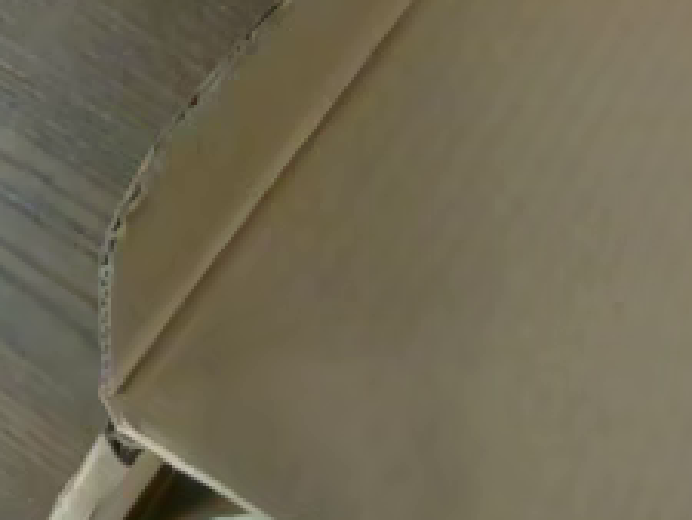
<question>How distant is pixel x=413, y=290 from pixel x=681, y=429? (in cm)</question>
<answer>Approximately 3.8 centimetres</answer>
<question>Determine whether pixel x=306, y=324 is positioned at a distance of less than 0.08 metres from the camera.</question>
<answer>No</answer>
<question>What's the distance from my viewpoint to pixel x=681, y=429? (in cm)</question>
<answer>Approximately 12.3 centimetres</answer>
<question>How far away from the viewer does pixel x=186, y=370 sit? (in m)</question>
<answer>Approximately 0.110 metres</answer>
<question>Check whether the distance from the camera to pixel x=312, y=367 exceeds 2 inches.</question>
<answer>Yes</answer>
